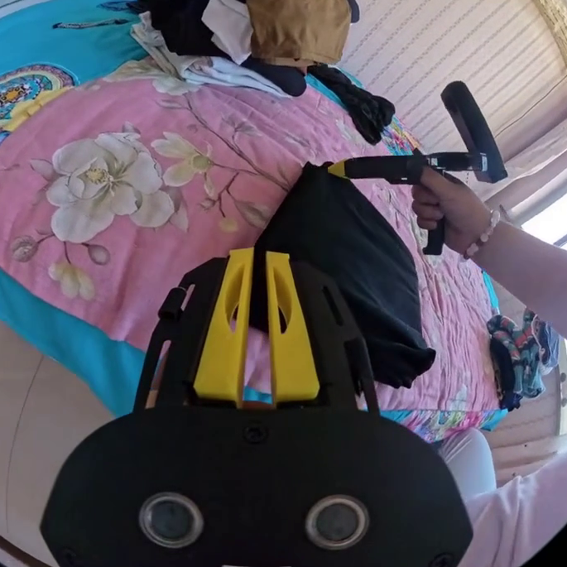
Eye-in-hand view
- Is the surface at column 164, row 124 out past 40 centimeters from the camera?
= no
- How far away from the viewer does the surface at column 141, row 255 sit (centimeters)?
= 19.2
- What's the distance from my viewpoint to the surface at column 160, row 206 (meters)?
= 0.209
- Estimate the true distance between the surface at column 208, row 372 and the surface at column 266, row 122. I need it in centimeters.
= 45.2
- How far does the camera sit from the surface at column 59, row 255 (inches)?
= 5.8
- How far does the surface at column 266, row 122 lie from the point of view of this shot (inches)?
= 14.8
